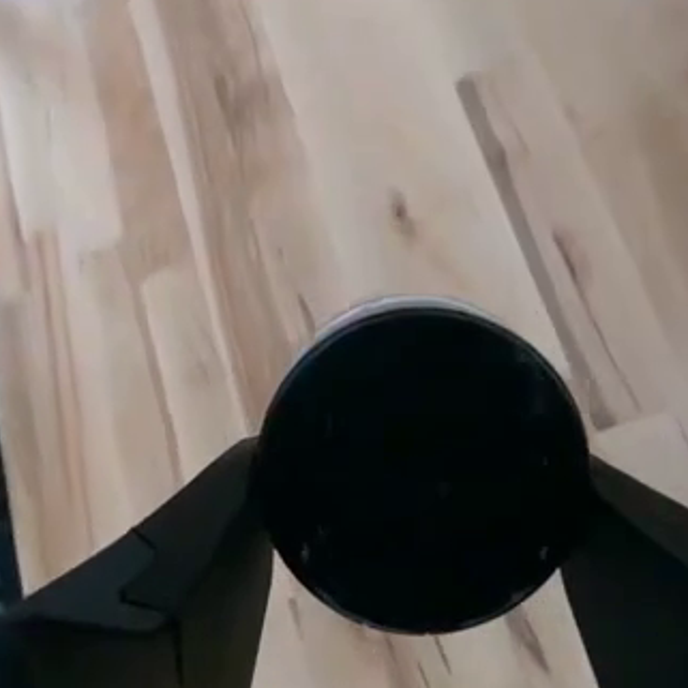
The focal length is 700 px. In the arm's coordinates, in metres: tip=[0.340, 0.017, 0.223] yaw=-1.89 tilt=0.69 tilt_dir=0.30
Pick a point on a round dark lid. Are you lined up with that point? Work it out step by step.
Round dark lid: at (423, 485)
Going straight down, the gripper lands at: (418, 479)
Gap right in the image ≈ 0.008 m
Gap up in the image ≈ -0.001 m
Image right, in the arm's axes = (cos(yaw), sin(yaw)) = (cos(-1.89), sin(-1.89)) = (-0.314, -0.949)
Image up, in the arm's axes = (-sin(yaw), cos(yaw)) = (0.949, -0.314)
Move = gap right × image right + gap up × image up = 0.008 × (-0.314, -0.949) + (-0.001) × (0.949, -0.314) = (-0.003, -0.007) m
Goal = tip + move = (0.340, 0.017) + (-0.003, -0.007) = (0.337, 0.010) m
Length of the move = √((-0.003)² + (-0.007)²) = 0.008 m
Lined up (within 0.02 m)? 0.008 < 0.02, so yes
